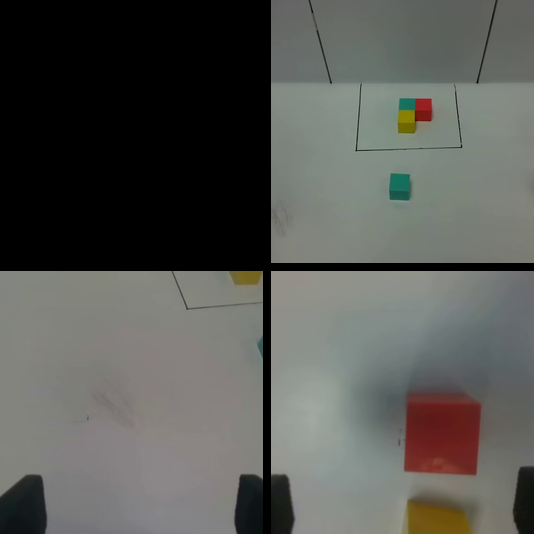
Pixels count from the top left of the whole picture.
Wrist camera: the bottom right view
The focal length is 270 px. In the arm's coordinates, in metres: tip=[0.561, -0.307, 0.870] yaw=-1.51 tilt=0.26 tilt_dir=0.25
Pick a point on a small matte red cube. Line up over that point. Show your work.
Small matte red cube: at (442, 433)
Spot straight below the gripper: (398, 433)
Gap right in the image ≈ 0.024 m
Gap up in the image ≈ 0.014 m
Image right, in the arm's axes = (cos(yaw), sin(yaw)) = (cos(-1.51), sin(-1.51)) = (0.061, -0.998)
Image up, in the arm's axes = (-sin(yaw), cos(yaw)) = (0.998, 0.061)
Move = gap right · image right + gap up · image up = 0.024 · (0.061, -0.998) + 0.014 · (0.998, 0.061) = (0.015, -0.023) m
Goal = tip + move = (0.561, -0.307) + (0.015, -0.023) = (0.576, -0.330) m
Length of the move = √(0.015² + (-0.023)²) = 0.027 m
Lined up before moving (within 0.02 m)? 0.027 ≥ 0.02, so no
